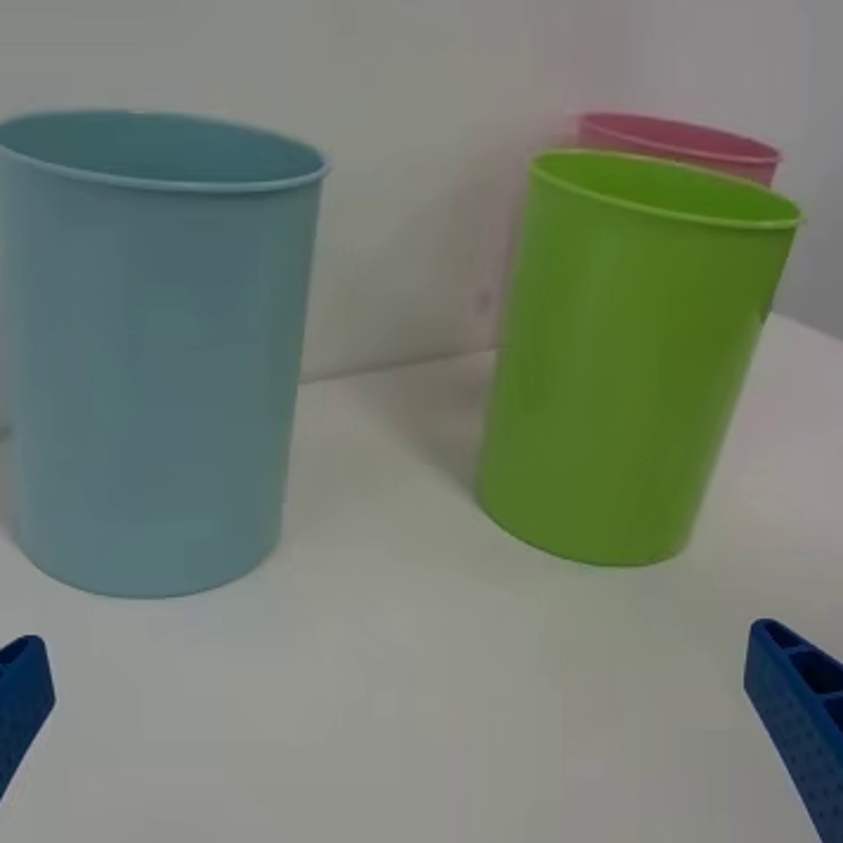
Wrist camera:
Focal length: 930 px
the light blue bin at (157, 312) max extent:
10.3 inches
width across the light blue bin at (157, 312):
5.6 inches
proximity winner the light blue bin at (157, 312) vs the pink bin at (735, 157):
the light blue bin
